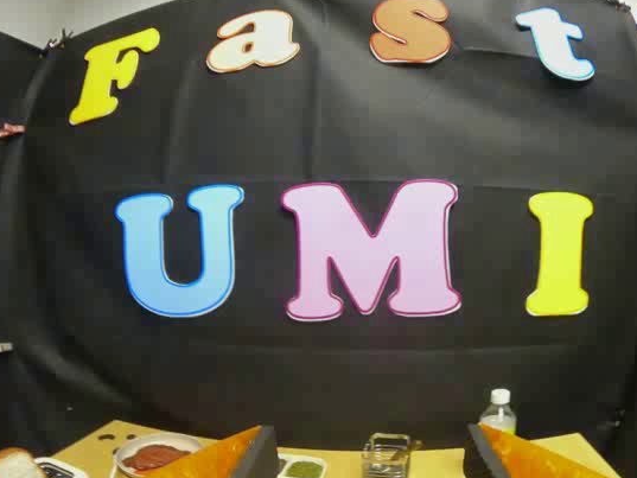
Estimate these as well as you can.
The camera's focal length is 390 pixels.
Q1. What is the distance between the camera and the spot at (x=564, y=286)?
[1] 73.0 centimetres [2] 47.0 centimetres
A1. 1

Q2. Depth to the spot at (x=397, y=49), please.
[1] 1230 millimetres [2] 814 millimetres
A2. 2

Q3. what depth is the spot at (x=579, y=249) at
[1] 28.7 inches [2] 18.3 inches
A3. 1

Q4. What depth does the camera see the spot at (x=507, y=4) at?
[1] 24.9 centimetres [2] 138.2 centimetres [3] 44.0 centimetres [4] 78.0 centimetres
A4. 4

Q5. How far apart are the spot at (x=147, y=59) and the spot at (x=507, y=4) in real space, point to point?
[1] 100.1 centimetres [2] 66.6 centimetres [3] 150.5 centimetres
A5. 1

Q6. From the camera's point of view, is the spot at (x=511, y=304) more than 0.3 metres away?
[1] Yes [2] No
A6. 1

